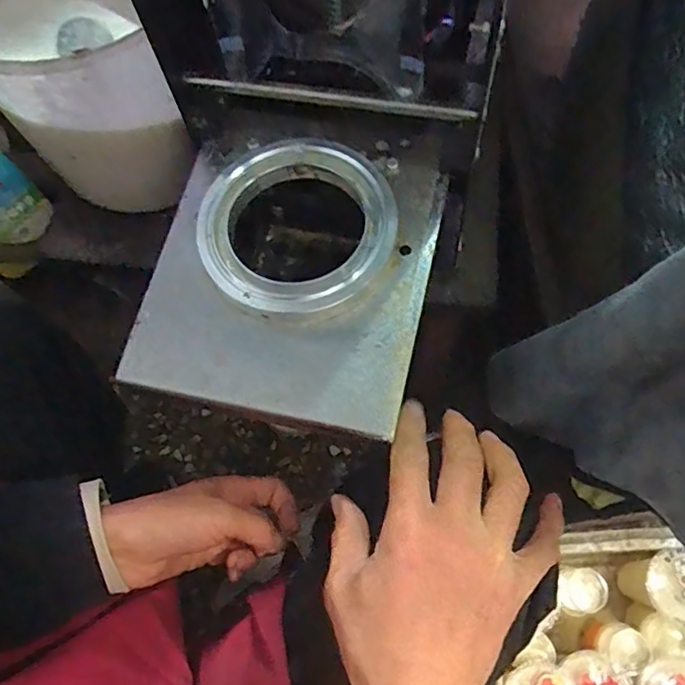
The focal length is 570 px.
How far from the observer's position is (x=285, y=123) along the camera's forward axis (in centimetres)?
40.1

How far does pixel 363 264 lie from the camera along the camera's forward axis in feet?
1.174

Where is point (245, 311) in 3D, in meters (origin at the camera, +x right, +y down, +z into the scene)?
(-0.061, -0.018, 0.363)

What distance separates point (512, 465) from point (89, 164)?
40.1 centimetres

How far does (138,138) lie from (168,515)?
11.49 inches

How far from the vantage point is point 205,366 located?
0.353 m

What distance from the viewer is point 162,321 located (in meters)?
0.370

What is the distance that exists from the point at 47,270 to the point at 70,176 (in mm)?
86

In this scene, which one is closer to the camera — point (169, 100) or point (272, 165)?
point (272, 165)

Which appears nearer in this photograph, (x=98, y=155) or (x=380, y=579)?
(x=380, y=579)

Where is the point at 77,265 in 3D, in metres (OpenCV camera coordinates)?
(-0.235, -0.066, 0.517)

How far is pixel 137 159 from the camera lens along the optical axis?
19.04 inches

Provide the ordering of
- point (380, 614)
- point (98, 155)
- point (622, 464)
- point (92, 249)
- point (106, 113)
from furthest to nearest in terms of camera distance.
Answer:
1. point (92, 249)
2. point (98, 155)
3. point (106, 113)
4. point (622, 464)
5. point (380, 614)

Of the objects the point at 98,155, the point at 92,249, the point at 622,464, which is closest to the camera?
the point at 622,464

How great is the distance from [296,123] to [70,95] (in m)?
0.153

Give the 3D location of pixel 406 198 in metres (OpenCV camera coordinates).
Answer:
(0.043, -0.095, 0.388)

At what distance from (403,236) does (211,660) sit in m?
0.314

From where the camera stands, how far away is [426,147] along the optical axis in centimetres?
40.1

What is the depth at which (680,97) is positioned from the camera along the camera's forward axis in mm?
374

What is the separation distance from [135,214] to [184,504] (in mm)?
282

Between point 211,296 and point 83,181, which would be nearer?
point 211,296

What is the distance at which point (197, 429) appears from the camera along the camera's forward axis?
877 millimetres

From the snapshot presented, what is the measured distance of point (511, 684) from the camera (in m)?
0.584
